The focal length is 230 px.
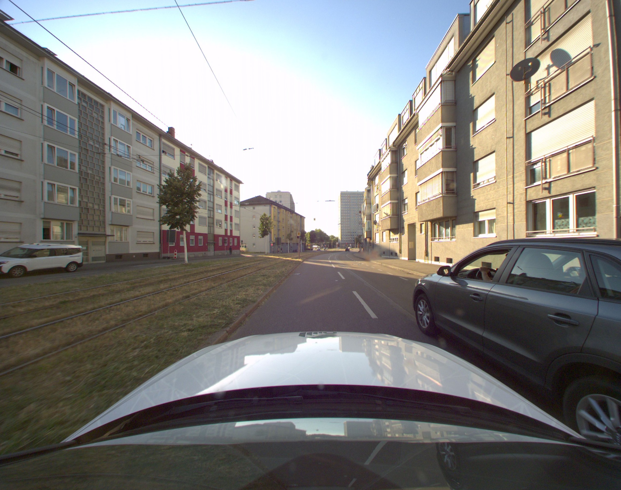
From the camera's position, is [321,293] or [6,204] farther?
[6,204]

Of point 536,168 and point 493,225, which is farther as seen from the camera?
point 493,225

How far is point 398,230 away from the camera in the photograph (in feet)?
80.4

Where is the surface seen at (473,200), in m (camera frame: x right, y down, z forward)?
(8.56, -2.31, 12.54)

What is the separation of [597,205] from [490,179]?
6.17 metres

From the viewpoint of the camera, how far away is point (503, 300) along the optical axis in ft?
7.33

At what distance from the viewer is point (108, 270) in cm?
1730

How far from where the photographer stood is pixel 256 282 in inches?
357

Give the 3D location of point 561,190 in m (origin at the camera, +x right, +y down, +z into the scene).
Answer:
(8.49, -1.79, 7.98)

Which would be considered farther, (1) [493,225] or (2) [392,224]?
(2) [392,224]

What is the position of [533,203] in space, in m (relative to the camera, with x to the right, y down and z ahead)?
(8.84, -1.61, 9.39)

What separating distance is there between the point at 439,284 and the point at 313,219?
106ft

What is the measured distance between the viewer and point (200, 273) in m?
13.3

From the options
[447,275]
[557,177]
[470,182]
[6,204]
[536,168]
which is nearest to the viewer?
[447,275]

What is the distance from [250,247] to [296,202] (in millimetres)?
51735

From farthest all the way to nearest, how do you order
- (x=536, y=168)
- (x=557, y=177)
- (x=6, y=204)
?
(x=6, y=204) → (x=536, y=168) → (x=557, y=177)

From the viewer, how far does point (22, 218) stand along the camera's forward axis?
15758mm

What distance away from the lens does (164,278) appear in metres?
11.0

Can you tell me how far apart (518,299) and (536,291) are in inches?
5.9

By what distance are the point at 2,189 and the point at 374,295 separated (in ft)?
78.0

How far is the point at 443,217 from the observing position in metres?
15.6

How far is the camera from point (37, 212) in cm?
1664

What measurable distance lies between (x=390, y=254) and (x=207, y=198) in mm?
32015
